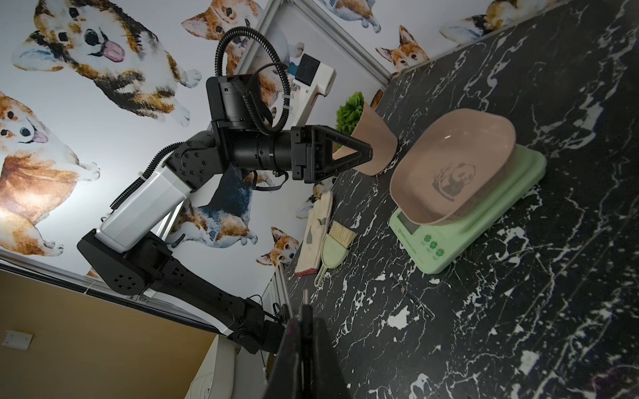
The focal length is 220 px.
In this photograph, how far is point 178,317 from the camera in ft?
2.53

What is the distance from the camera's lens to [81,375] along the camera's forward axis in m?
0.94

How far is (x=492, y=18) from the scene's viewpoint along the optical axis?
420mm

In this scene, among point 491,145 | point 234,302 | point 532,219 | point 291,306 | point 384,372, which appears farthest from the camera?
point 291,306

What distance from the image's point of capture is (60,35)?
56.9 cm

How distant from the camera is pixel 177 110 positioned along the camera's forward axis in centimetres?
67.2

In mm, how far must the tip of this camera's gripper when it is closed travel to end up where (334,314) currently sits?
400

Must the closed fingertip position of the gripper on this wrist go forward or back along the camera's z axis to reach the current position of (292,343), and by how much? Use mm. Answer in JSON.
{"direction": "back", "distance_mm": 23}

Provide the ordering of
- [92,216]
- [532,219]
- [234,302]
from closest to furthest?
[532,219] → [234,302] → [92,216]

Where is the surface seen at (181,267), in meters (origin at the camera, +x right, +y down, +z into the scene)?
(-0.260, 0.123, 0.453)

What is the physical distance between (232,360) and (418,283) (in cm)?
76.5

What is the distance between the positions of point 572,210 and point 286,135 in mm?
313

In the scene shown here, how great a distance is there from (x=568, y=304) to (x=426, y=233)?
0.485ft

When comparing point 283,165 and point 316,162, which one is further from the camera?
point 283,165

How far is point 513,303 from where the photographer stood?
0.740ft

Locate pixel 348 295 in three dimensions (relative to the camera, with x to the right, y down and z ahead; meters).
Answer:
(0.078, 0.174, 0.447)

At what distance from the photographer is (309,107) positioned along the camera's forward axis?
296mm

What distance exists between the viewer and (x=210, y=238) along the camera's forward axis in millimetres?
780

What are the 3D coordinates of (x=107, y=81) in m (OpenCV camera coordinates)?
(-0.559, -0.312, 0.615)

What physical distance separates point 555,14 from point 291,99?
0.40 m

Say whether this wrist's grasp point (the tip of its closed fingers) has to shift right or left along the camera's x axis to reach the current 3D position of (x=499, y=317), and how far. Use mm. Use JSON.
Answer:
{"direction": "right", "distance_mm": 195}

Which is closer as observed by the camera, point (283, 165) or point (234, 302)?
point (283, 165)

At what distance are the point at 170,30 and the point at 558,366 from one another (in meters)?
0.94

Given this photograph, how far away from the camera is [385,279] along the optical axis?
38.4 centimetres

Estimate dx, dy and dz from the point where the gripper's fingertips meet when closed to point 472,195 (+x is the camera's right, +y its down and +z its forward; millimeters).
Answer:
(172, -58, 142)

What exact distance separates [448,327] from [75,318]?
129.8 cm
